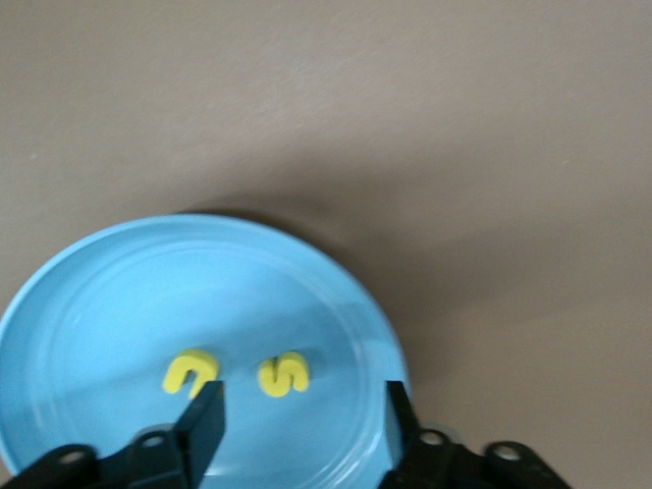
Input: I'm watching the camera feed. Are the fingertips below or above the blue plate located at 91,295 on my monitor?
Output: Below.
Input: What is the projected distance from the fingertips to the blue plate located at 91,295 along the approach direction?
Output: Approximately 24 millimeters.
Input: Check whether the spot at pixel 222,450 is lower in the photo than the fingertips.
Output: Yes.
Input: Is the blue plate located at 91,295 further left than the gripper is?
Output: Yes.
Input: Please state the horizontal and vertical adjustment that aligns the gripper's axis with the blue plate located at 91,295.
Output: 102 millimeters left / 38 millimeters up.
